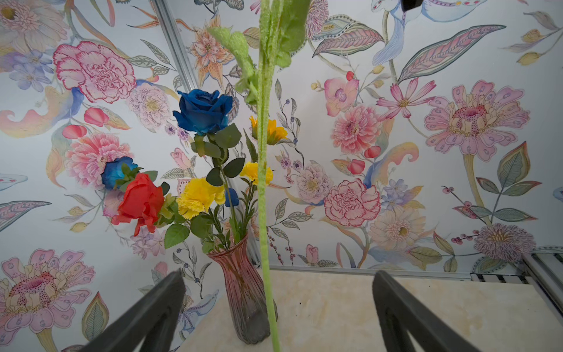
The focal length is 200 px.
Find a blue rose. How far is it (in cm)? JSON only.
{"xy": [202, 118], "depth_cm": 23.4}
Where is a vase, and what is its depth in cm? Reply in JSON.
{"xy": [243, 280], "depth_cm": 42.9}
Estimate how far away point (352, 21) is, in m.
0.441
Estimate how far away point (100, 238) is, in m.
0.438
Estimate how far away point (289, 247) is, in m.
0.705
